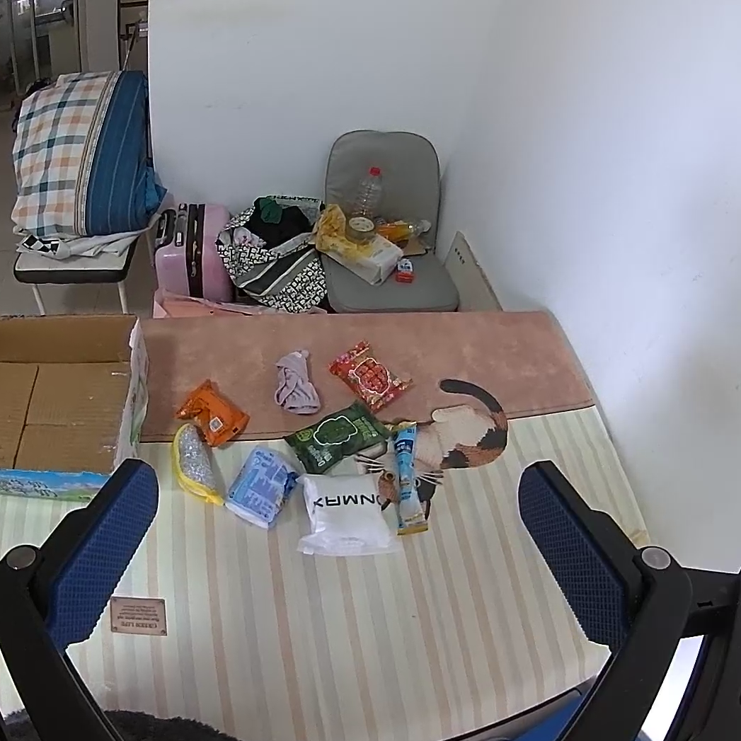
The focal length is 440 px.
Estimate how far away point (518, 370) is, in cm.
77.4
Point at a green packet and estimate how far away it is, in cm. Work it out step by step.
Location: (336, 435)
Edge pixels: (296, 457), (378, 419)
Span in pixels = √((378 − 296)² + (457 − 419)²) = 90 px
Real span ≈ 13.0 cm
Distance = focal length × real span ÷ span in pixels = 440 × 13.0 ÷ 90 = 63.6 cm
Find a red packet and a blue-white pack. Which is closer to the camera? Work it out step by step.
Red packet: at (370, 379), depth ≈ 67.5 cm
Blue-white pack: at (262, 484), depth ≈ 53.2 cm
Comparison: 53.2 < 67.5
Answer: blue-white pack
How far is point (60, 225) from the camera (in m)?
1.132
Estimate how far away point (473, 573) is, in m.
0.517
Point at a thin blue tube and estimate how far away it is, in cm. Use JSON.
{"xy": [408, 484], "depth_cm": 57.4}
